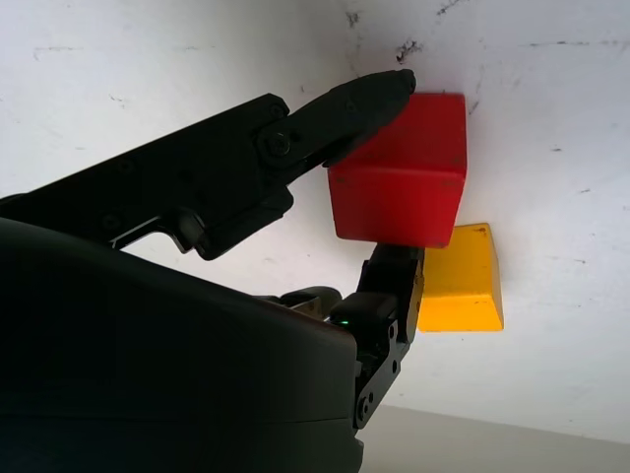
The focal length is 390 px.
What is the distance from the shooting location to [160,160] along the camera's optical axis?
0.08 meters

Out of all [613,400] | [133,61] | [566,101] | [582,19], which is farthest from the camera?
[613,400]

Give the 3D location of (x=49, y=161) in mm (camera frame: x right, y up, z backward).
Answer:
(-182, 51, -255)

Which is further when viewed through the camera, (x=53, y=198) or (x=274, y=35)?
(x=274, y=35)

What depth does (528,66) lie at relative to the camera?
14.2 centimetres

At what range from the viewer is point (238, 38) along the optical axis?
15.7 centimetres

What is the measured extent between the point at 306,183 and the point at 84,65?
4.85 inches

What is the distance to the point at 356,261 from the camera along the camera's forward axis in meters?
0.28

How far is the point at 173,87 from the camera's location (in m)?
0.18

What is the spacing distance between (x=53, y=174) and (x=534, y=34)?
0.964ft

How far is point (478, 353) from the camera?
38.7cm

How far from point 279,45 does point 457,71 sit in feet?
0.23

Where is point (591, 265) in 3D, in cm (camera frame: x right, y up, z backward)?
(16.3, -1.7, -23.4)

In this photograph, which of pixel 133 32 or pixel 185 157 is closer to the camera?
pixel 185 157

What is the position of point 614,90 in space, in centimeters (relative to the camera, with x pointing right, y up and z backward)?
(10.9, 5.5, -14.3)

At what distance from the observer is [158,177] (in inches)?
3.08

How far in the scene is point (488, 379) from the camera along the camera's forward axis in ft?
1.47

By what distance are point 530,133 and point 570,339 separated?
0.776 feet

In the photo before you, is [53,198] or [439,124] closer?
[53,198]

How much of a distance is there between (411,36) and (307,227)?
0.14 m

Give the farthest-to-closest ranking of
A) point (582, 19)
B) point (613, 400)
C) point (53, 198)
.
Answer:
point (613, 400)
point (582, 19)
point (53, 198)

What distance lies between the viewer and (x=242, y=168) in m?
0.09

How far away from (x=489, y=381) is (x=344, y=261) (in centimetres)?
29.1
